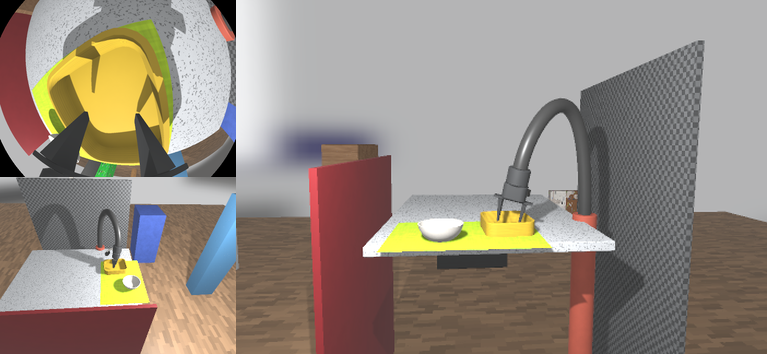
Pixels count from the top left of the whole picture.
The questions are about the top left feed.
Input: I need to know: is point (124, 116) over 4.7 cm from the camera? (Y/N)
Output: Y
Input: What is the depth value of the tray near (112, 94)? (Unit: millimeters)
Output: The depth is 111 mm.
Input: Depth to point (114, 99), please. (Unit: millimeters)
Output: 112 mm.
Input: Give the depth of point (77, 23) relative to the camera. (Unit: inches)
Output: Point (77, 23) sits about 3.8 in away.
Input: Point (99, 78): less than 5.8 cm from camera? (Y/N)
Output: N
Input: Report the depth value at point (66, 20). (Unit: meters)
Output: Its depth is about 0.098 m.
